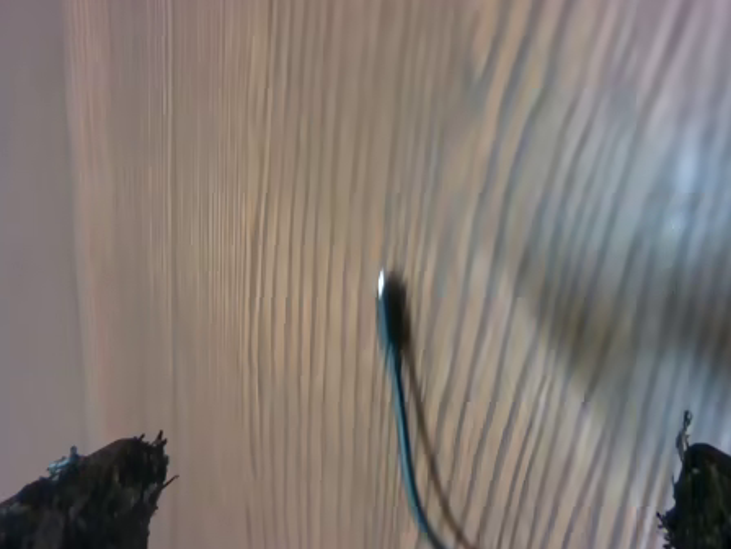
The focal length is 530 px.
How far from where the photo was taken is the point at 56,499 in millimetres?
74

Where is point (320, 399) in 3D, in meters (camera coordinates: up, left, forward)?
(-0.059, 0.020, 0.253)

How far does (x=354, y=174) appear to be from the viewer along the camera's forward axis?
219 millimetres

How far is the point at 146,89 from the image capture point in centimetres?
32.9

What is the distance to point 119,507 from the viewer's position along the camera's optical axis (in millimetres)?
87

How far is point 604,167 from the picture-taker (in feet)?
0.48

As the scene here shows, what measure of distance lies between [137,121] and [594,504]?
0.32 meters

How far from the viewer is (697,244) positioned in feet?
0.43

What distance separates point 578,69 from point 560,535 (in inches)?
5.93

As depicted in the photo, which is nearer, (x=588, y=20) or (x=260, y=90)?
(x=588, y=20)

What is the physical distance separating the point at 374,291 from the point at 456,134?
0.237 ft

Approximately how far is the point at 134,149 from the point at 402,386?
242mm

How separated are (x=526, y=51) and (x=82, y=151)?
35.4 centimetres

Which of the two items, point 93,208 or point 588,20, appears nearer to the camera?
point 588,20

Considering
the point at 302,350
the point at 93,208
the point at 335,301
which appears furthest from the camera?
the point at 93,208

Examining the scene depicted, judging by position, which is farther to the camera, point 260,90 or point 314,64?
point 260,90

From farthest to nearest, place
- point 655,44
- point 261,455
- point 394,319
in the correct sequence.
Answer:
point 261,455
point 394,319
point 655,44

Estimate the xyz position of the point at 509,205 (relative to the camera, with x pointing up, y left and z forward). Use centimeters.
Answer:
(2.3, -4.8, 17.1)

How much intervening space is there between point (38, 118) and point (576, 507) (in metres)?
0.45

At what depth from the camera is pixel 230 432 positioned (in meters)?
0.31

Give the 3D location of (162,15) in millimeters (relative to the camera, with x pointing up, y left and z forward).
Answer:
(143, 111, 305)

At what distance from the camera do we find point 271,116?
0.824 ft

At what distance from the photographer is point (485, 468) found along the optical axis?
191 millimetres
